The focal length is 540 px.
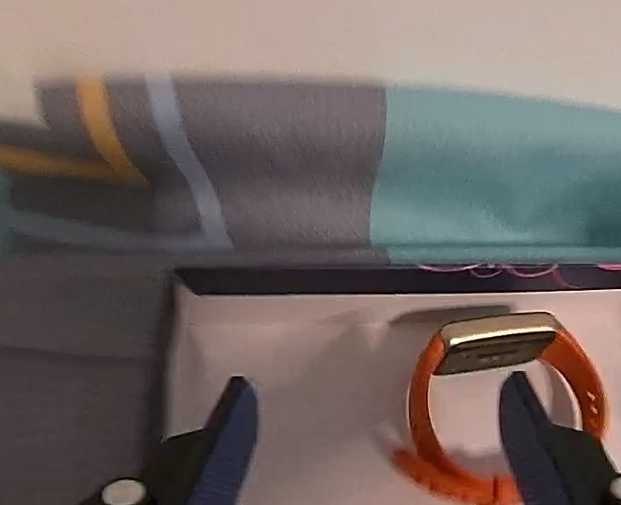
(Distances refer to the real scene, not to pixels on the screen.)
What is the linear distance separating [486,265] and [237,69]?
0.12 metres

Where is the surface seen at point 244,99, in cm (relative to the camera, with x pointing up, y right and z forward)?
(6.0, -2.7, 20.5)

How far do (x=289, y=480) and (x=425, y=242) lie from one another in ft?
0.43

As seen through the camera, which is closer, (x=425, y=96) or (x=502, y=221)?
(x=425, y=96)

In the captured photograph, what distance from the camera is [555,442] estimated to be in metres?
0.09

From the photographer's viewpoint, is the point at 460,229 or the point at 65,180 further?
the point at 460,229

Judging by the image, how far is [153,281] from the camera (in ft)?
0.64

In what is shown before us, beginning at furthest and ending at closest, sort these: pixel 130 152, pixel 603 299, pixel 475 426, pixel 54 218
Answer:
pixel 54 218, pixel 130 152, pixel 603 299, pixel 475 426

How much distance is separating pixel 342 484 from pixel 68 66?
19.0 centimetres

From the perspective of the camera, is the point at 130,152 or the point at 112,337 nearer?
the point at 112,337

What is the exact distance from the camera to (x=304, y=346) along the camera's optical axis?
18.0cm

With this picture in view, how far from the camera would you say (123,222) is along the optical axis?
0.777ft

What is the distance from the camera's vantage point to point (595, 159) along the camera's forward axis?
223 mm

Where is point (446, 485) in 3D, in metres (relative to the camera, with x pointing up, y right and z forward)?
(-0.067, 0.037, 0.142)

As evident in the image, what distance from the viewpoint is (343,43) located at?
20.2 centimetres

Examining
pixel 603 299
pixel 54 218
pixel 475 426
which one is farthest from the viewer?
pixel 54 218

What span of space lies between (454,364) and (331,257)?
0.05 m

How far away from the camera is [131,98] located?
19.9cm

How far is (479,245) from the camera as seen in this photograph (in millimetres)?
246

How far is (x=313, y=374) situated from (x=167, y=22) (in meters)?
0.14

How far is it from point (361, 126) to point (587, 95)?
0.360 ft

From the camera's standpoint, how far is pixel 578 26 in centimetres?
19.5

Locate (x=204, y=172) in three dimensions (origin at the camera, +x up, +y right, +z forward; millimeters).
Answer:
(33, -44, 222)
